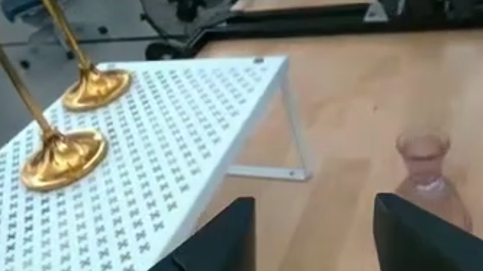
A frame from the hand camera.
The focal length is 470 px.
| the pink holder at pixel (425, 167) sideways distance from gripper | 10.4 centimeters right |
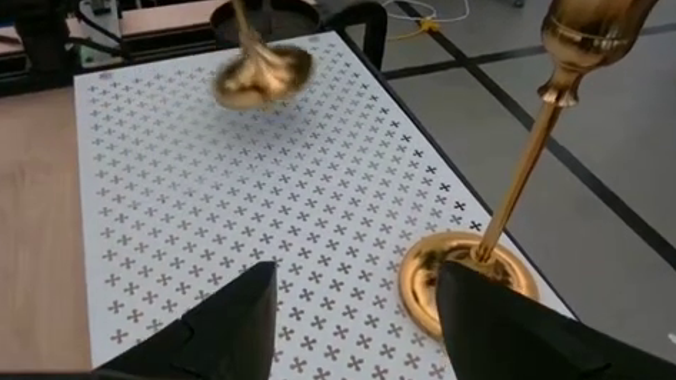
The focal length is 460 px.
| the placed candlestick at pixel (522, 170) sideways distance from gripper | 6.7 centimeters right |
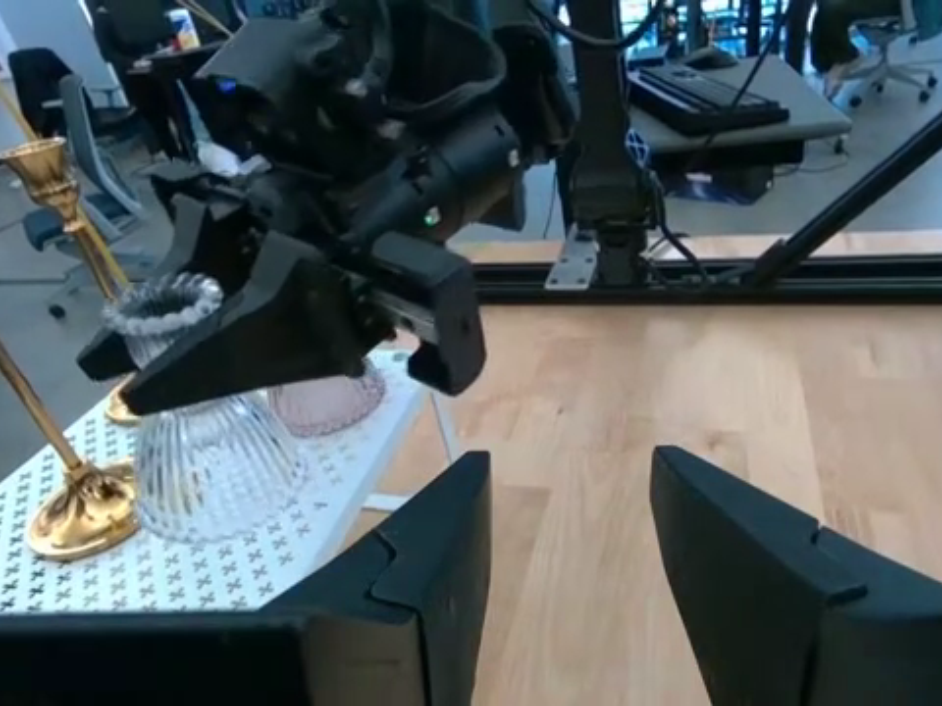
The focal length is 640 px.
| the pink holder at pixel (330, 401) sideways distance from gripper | 10.5 centimeters left |
